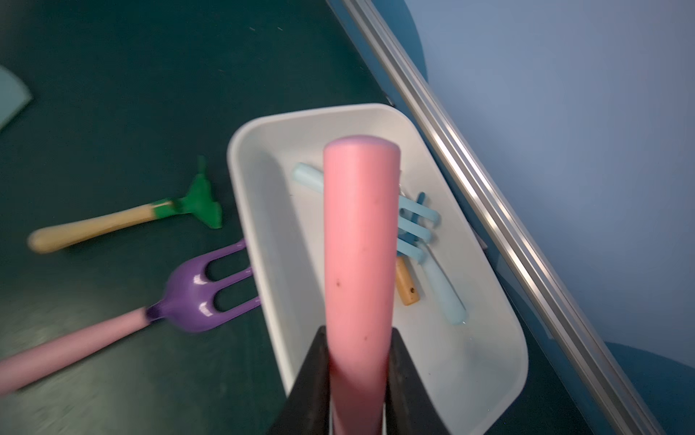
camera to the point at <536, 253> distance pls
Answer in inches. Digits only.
12.5
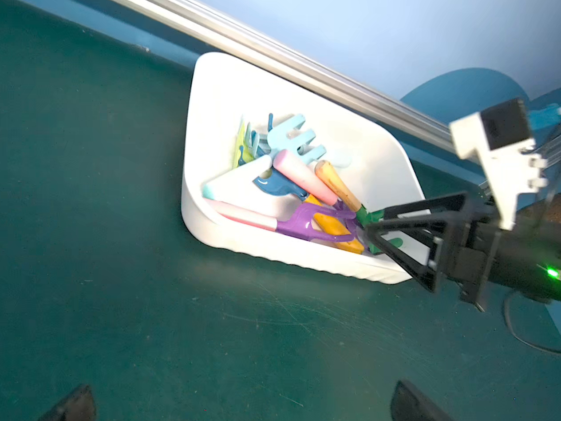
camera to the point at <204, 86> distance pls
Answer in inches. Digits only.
13.0
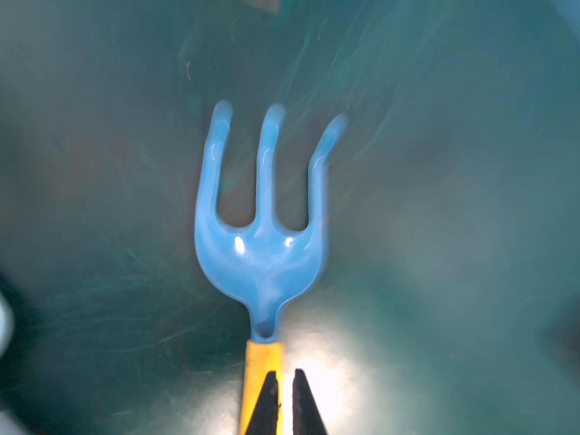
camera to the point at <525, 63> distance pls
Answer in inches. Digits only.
7.5
